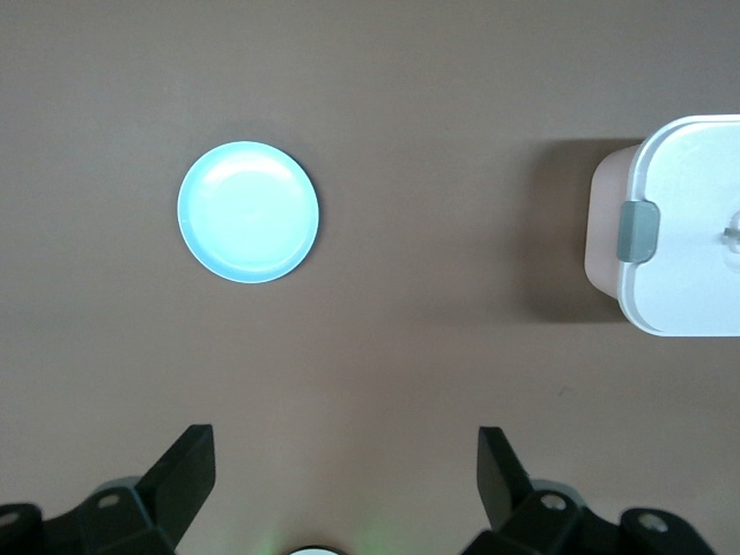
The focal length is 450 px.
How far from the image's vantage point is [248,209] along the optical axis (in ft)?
1.966

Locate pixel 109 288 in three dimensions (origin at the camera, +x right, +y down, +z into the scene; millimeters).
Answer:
(-369, 8, 621)

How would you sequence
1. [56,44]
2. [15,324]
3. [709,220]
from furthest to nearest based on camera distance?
[15,324]
[56,44]
[709,220]

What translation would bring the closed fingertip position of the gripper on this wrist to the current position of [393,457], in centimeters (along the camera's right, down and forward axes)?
(4.1, 20.7, 52.4)

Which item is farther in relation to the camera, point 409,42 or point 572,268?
point 572,268

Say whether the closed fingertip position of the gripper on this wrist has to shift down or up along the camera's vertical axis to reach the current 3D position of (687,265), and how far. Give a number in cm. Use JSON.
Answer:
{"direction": "up", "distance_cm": 8.1}

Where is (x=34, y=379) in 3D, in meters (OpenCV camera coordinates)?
(-0.494, 0.142, 0.646)

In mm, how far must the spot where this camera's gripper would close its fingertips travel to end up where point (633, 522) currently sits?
96

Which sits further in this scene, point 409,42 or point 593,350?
point 593,350

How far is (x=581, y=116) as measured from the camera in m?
0.591

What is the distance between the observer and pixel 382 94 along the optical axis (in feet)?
1.899

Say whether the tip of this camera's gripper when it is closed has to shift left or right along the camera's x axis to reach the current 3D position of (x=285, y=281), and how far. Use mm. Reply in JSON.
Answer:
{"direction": "left", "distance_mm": 113}

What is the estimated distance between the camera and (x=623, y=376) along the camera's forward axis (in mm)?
671

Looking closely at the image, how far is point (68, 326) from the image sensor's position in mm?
631

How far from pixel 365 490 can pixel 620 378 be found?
42.6 cm

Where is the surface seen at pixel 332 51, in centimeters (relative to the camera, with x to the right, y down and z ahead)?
(-5.2, -29.4, 56.6)

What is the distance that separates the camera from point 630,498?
2.350 feet

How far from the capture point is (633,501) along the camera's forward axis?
2.354 ft

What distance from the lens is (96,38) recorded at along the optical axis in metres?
0.555

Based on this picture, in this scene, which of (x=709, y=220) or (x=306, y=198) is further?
(x=306, y=198)

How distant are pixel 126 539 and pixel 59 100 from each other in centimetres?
66.2

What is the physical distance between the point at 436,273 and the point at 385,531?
0.427 meters

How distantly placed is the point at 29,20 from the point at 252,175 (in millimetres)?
322

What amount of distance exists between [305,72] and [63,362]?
533 millimetres

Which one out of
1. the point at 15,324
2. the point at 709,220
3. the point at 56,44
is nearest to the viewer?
the point at 709,220

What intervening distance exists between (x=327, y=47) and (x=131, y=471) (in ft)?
2.216

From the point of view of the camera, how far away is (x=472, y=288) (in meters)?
0.636
